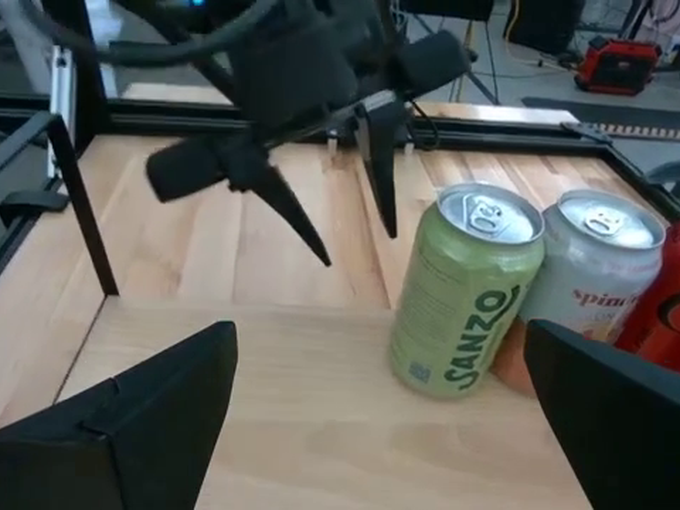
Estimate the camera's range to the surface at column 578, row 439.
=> 3.4 inches
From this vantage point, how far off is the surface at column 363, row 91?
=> 10.2 inches
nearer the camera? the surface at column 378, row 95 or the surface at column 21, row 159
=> the surface at column 378, row 95
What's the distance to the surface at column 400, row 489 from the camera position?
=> 9.8 inches
